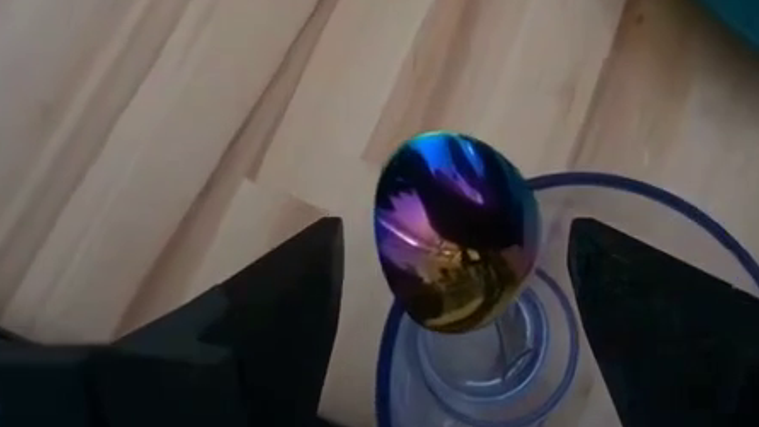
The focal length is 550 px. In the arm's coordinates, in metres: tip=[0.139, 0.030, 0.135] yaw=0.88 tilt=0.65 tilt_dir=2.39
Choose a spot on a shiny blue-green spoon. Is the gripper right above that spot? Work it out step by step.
Shiny blue-green spoon: pixel (454, 229)
Spot straight below the gripper: (465, 248)
Offset right in the picture ~ -0.003 m
Offset up in the picture ~ 0.003 m
Picture right, in the arm's axes = (cos(yaw), sin(yaw)) = (cos(0.88), sin(0.88)) = (0.637, 0.771)
Picture up, in the arm's axes = (-sin(yaw), cos(yaw)) = (-0.771, 0.637)
Move = offset right * picture right + offset up * picture up = -0.003 * (0.637, 0.771) + 0.003 * (-0.771, 0.637) = (-0.004, 0.000) m
Goal = tip + move = (0.139, 0.030) + (-0.004, 0.000) = (0.135, 0.030) m
Length of the move = sqrt((-0.004)**2 + 0.000**2) = 0.004 m
Lined up (within 0.02 m)? 0.004 < 0.02, so yes
